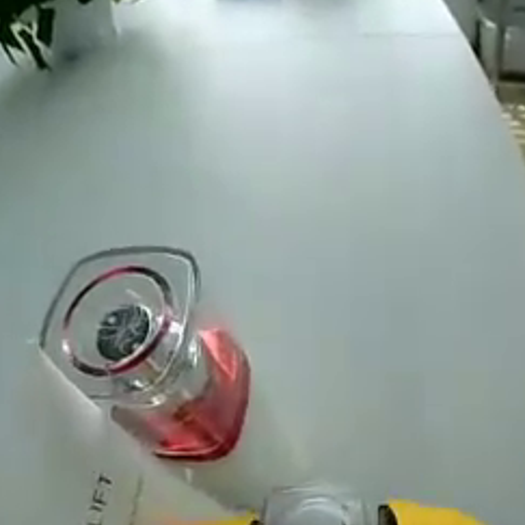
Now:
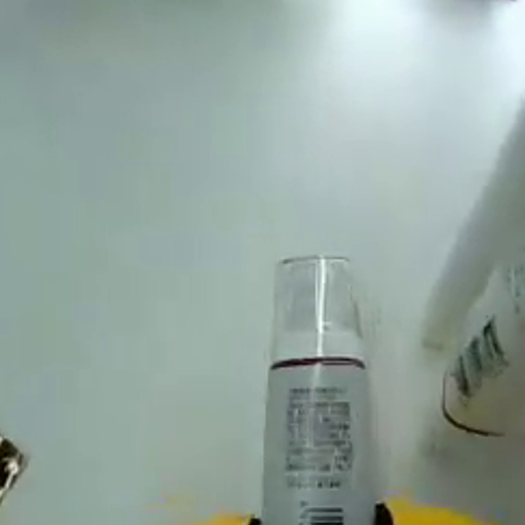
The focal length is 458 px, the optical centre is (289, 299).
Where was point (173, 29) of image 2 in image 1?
[22, 196]
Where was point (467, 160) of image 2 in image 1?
[283, 263]
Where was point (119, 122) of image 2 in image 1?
out of view
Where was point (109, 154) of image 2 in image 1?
out of view
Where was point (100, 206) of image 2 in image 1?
out of view
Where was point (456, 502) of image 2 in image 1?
out of view
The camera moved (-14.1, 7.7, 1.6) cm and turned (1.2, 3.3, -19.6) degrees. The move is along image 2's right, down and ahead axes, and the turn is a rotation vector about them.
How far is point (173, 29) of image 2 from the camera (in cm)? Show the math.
Match in image 1: (22, 196)
Lens distortion: too large to triangulate
Depth by eye ≈ 39.3 cm
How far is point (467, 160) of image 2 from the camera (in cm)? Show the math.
Match in image 1: (283, 263)
Lens distortion: too large to triangulate
Depth by eye ≈ 29.7 cm
